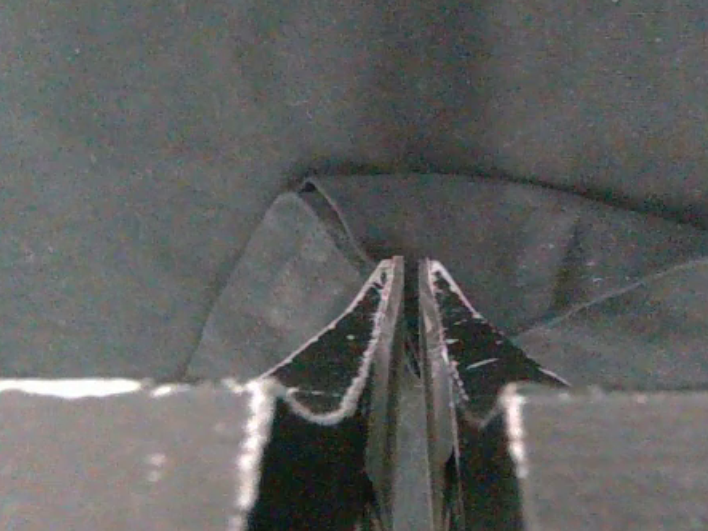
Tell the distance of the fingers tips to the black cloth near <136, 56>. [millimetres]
~104 mm.
